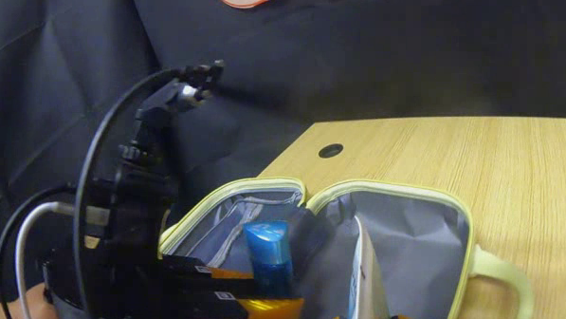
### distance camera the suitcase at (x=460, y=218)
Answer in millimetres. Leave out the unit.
282

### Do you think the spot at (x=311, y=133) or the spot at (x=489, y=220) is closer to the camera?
spot at (x=489, y=220)

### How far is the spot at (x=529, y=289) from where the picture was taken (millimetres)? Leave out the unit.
207

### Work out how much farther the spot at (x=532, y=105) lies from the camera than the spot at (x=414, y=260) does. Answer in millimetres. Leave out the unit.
69

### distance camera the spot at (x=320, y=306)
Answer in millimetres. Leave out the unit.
323

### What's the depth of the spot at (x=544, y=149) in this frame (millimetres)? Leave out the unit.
356

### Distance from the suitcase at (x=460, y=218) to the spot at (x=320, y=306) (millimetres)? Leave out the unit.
202

